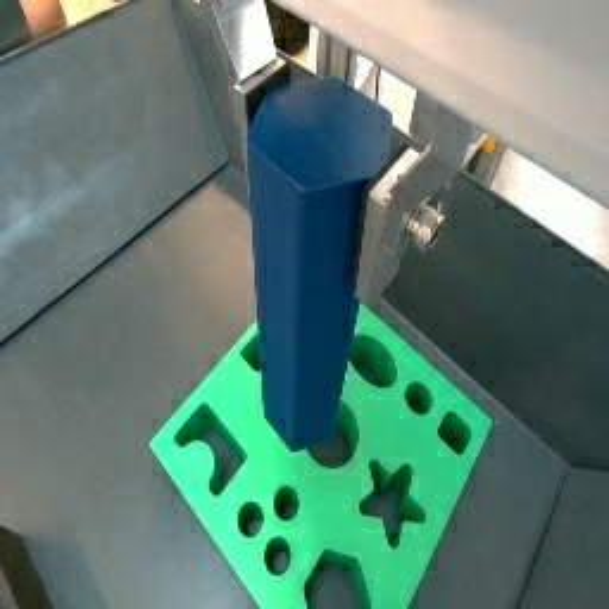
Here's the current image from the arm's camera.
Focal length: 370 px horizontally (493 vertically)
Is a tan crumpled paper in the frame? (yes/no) no
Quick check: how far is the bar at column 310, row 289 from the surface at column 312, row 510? about 22.7 cm
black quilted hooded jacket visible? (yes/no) no
